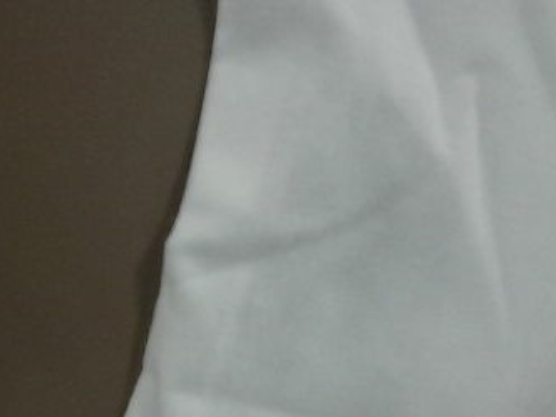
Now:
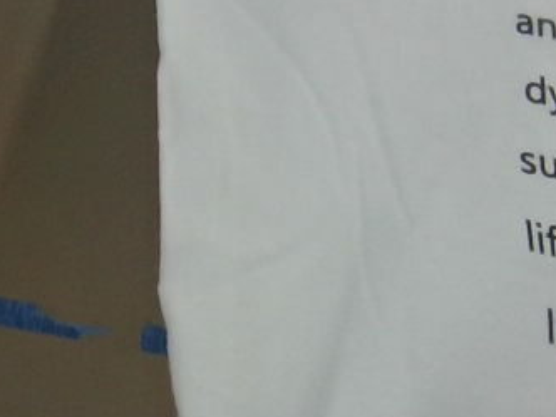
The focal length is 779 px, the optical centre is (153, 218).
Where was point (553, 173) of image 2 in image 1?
out of view
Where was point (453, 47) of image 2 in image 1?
out of view
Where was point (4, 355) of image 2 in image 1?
out of view
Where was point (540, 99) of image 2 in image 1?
out of view
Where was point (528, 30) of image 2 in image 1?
out of view
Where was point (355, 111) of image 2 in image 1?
out of view
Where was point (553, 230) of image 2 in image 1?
out of view
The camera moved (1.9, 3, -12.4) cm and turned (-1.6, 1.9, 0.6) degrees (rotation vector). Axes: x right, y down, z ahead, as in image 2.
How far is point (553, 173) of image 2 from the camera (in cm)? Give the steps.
Same point in image 1: out of view, so can't triangulate
Depth by eye ≈ 22.7 cm
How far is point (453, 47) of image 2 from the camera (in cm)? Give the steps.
Same point in image 1: out of view, so can't triangulate
Depth by eye ≈ 22.9 cm
